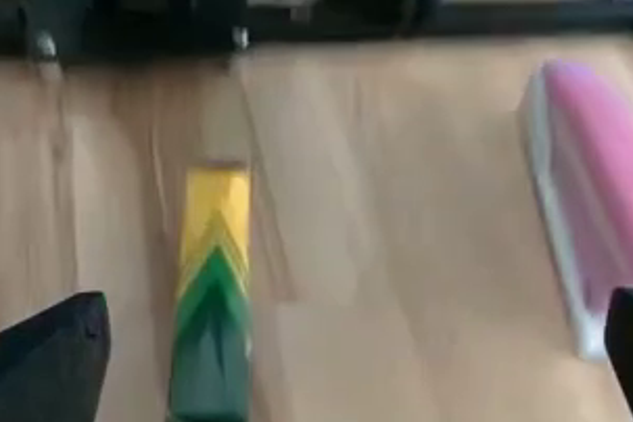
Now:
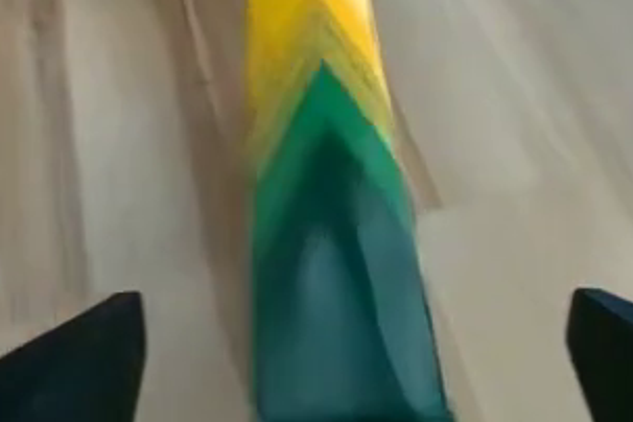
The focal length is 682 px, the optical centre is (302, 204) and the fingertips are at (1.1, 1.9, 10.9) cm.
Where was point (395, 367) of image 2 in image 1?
[230, 393]
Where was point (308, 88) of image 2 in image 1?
[208, 258]
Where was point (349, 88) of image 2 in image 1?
[229, 261]
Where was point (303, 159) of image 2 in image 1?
[202, 296]
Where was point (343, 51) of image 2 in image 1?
[229, 240]
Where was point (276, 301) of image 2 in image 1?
[182, 358]
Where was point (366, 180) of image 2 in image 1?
[228, 311]
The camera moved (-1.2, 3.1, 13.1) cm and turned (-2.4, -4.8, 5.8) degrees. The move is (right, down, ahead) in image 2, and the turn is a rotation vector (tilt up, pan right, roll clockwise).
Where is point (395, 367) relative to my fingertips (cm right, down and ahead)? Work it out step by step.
Same point in image 1: (230, 393)
Lens distortion: small
Without the rotation = (230, 393) rotated by (2.4, 4.8, -5.8) degrees = (305, 365)
Disparity in x = 305 − 395 = -90 px
Pixels from centre = 305 − 302 = 3 px
Depth = (focal length × move right − pixels from centre × move ahead) / disparity = (682 × (-1.2) − 3 × 13.1) / (-90) = (-818.4 − 39.3) / (-90) = -857.7 / (-90) = 9.5 cm
Right of the camera = (x − centre x) × depth / focal length = (395 − 302) × 9.5 / 682 = 1.3 cm
Down from the camera = (y − centre y) × depth / focal length = (367 − 204) × 9.5 / 682 = 2.3 cm
Offset = (right, down, depth) − fingertips = (1.3, 2.3, 9.5) − (1.1, 1.9, 10.9) = (0.2, 0.4, -1.4) cm
Would the fingertips close on that exact spot? yes
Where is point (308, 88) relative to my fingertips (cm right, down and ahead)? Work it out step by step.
Same point in image 1: (208, 258)
Lens distortion: small
Without the rotation = (208, 258) rotated by (2.4, 4.8, -5.8) degrees = (270, 235)
Disparity in y = 235 − 88 = 147 px
Pixels from centre = 235 − 204 = 31 px
Depth = (focal length × move down − pixels from centre × move ahead) / disparity = (682 × 3.1 − 31 × 13.1) / 147 = (2114.2 − 406.1) / 147 = 1708.1 / 147 = 11.6 cm
Right of the camera = (x − centre x) × depth / focal length = (308 − 302) × 11.6 / 682 = 0.1 cm
Down from the camera = (y − centre y) × depth / focal length = (88 − 204) × 11.6 / 682 = -2.0 cm
Offset = (right, down, depth) − fingertips = (0.1, -2.0, 11.6) − (1.1, 1.9, 10.9) = (-1.0, -3.9, 0.7) cm
Would the fingertips close on that exact spot? no
